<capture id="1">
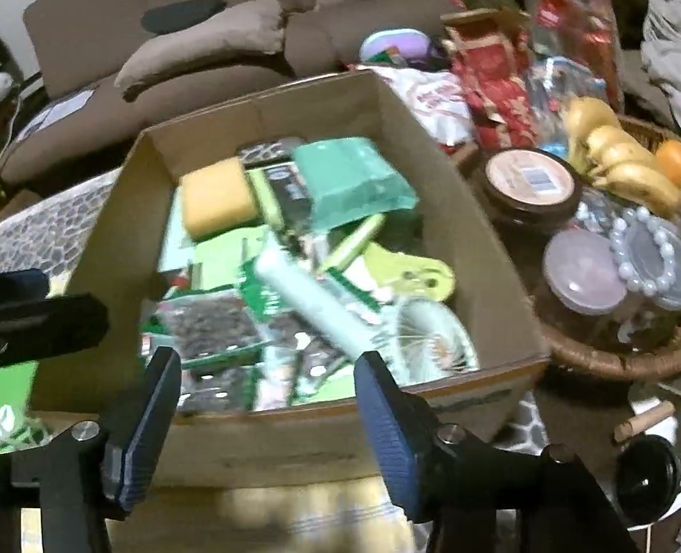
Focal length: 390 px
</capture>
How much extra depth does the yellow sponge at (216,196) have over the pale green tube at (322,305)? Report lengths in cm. The yellow sponge at (216,196) sits 12.7 centimetres further back.
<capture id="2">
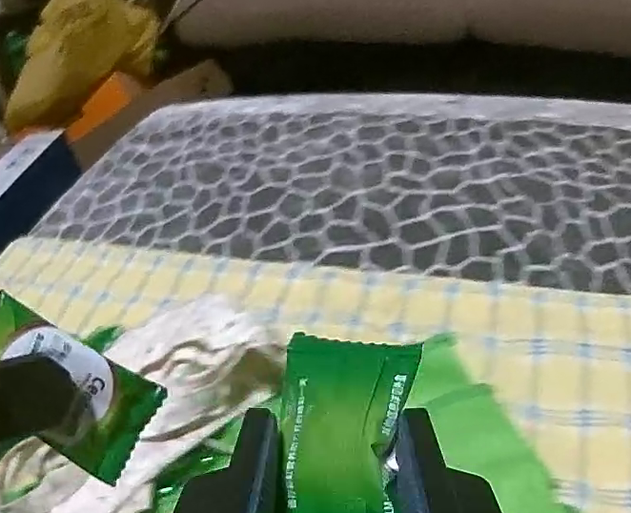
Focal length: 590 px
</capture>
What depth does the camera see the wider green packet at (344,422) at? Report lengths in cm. About 12.1 centimetres from the camera.
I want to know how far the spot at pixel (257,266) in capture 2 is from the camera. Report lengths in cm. The depth is 43.6 centimetres.
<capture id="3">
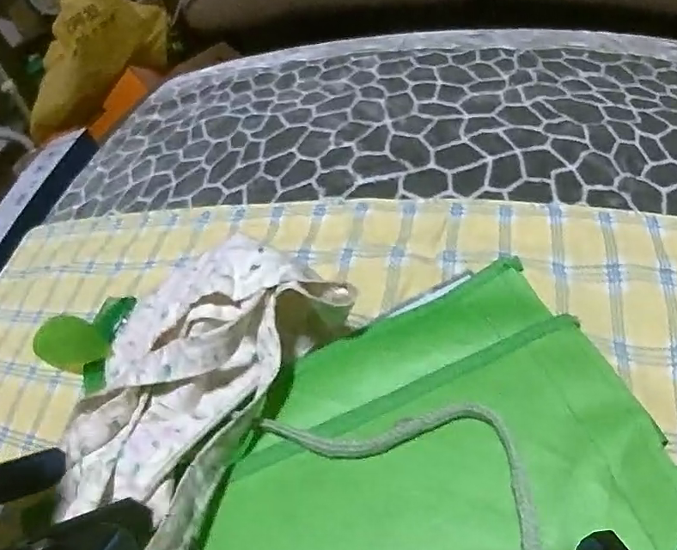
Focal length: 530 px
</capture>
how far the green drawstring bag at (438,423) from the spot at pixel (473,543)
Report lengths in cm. Approximately 4.6 centimetres.
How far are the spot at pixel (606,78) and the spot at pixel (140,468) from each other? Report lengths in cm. Approximately 43.5 centimetres.
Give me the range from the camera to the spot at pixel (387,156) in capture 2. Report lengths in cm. Looks like 52.6 centimetres.
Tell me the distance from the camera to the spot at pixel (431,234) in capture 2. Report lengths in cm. The depth is 43.4 centimetres.
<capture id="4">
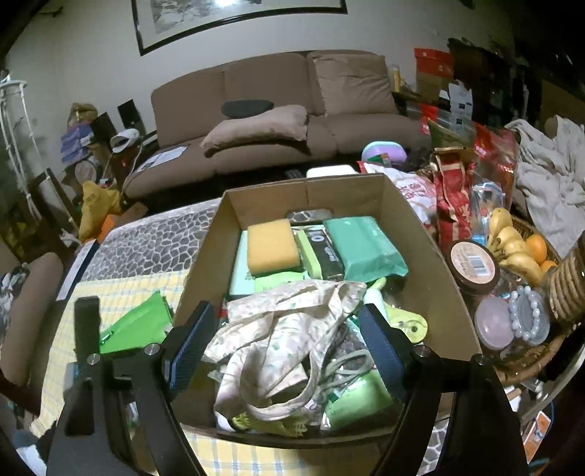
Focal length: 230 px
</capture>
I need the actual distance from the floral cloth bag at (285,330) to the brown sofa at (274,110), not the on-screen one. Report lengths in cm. approx 115.8 centimetres
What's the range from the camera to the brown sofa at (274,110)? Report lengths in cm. Depth: 104.8 centimetres.
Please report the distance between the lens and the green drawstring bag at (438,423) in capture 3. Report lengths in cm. 18.2 centimetres, roughly.
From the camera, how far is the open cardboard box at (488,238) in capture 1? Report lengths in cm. About 21.5 centimetres.
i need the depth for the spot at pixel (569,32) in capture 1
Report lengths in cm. I'd say 40.1 centimetres.
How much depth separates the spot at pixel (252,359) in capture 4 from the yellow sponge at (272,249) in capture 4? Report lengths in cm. 16.6 centimetres.
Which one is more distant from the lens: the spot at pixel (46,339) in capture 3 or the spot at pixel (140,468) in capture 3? Looks like the spot at pixel (46,339) in capture 3.
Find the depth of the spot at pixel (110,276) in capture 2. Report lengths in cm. The camera is 45.7 centimetres from the spot at pixel (110,276) in capture 2.
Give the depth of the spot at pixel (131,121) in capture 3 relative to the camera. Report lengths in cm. It's about 54.0 centimetres away.
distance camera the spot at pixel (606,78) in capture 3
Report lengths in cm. It's 38.6 centimetres away.
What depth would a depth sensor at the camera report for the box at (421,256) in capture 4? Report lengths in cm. 24.5 centimetres or so.
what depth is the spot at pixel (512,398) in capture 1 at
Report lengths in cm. Estimated at 18.3 centimetres.
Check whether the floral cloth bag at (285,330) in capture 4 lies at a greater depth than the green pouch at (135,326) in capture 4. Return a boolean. false
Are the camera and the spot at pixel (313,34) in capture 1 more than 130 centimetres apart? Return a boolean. false
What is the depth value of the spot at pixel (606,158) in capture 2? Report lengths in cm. About 47.5 centimetres.
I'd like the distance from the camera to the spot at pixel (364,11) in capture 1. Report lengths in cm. Approximately 115.7 centimetres.
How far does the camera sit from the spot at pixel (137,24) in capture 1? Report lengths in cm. I'd estimate 121.6 centimetres.
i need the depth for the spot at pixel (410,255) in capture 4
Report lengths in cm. 27.6 centimetres from the camera.
